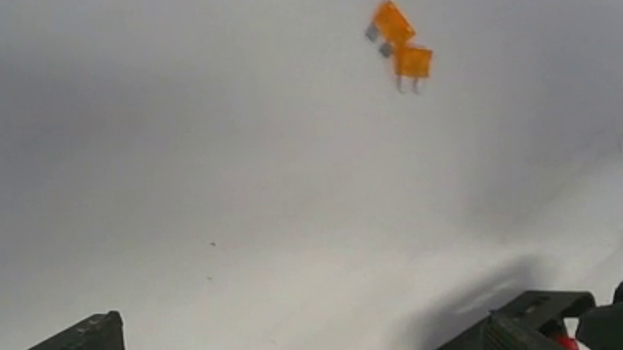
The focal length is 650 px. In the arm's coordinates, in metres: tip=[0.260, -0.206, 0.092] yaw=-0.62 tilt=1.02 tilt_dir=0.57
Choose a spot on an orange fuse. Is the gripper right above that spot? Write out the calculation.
Orange fuse: pixel (390, 27)
Where the gripper would land: (153, 304)
Error right in the image ≈ 0.103 m
Error up in the image ≈ 0.116 m
Image right, in the arm's axes = (cos(yaw), sin(yaw)) = (cos(-0.62), sin(-0.62)) = (0.814, -0.581)
Image up, in the arm's axes = (-sin(yaw), cos(yaw)) = (0.581, 0.814)
Move = error right · image right + error up · image up = 0.103 · (0.814, -0.581) + 0.116 · (0.581, 0.814) = (0.151, 0.035) m
Goal = tip + move = (0.260, -0.206) + (0.151, 0.035) = (0.411, -0.171) m
Distance to move = √(0.151² + 0.035²) = 0.155 m
Lined up (within 0.02 m)? 0.155 ≥ 0.02, so no
